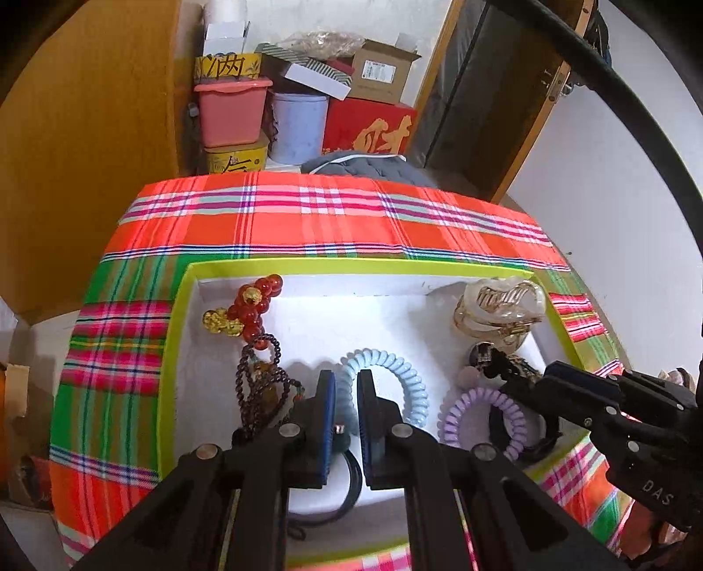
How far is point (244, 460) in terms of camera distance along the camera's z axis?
7.0 cm

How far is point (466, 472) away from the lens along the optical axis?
2.53 inches

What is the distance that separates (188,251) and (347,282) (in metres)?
0.125

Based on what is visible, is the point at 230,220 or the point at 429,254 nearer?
the point at 230,220

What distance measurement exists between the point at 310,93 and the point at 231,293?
812 mm

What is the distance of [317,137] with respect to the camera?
0.788 metres

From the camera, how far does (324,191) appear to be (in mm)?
256

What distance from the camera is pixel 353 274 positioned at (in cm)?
17.1

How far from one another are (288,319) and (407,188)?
229 millimetres

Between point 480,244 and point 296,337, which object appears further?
point 480,244

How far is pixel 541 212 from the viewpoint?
1403 millimetres

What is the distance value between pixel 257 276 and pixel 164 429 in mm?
100

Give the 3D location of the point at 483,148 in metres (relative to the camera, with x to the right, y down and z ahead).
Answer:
(0.967, -1.133, 1.517)

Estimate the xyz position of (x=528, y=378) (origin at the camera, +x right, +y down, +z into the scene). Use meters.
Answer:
(0.116, 0.046, 0.142)

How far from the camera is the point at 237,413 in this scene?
0.122 m

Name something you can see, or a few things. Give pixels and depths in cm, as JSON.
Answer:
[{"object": "tray", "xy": [176, 334], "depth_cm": 11.3}]

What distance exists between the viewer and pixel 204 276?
14.1 cm

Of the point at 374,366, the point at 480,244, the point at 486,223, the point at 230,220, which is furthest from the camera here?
the point at 486,223
